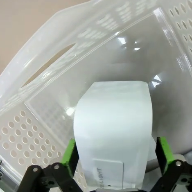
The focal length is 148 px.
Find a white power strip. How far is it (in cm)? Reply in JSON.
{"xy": [112, 118], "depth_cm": 8.5}
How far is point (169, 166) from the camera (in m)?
0.099
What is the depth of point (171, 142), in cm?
17.4
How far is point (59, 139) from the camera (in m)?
0.191
